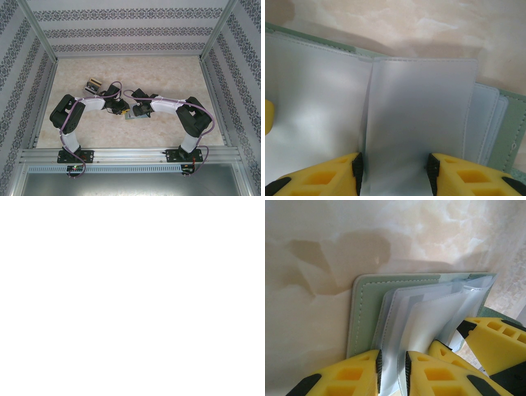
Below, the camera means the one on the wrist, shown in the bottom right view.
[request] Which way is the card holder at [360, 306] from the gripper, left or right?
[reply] Going by the photo, left.
